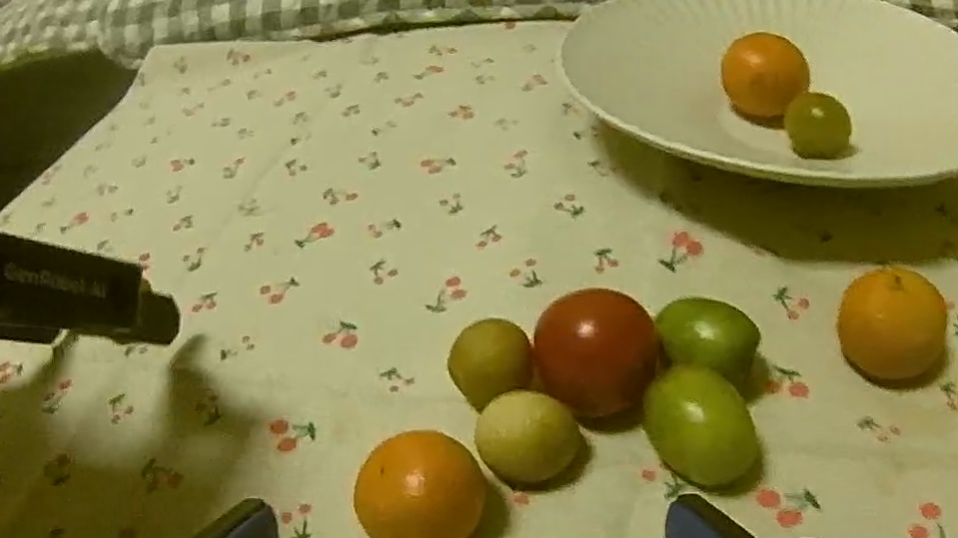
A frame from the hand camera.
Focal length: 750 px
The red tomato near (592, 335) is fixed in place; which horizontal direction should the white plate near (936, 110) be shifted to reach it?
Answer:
left
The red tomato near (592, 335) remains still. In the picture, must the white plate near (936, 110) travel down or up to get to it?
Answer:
down
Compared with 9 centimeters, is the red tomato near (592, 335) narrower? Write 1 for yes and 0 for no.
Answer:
1
